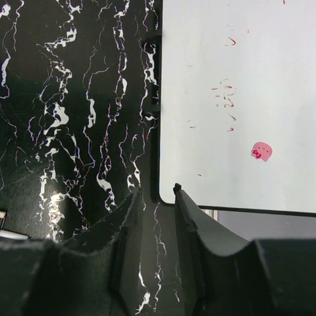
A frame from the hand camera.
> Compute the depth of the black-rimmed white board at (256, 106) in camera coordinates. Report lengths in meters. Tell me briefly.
The black-rimmed white board at (256, 106) appears at a camera distance of 0.384 m.
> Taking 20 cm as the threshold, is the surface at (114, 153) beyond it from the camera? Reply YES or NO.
YES.
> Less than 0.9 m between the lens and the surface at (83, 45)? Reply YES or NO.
YES.
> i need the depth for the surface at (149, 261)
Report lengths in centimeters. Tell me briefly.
From the viewpoint of this photo, the surface at (149, 261) is 47.7 cm away.
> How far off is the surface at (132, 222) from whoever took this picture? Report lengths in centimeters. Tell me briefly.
In camera coordinates, the surface at (132, 222) has a depth of 9.9 cm.
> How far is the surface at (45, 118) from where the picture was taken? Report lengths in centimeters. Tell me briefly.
Along the camera's viewing axis, the surface at (45, 118) is 43.8 cm out.
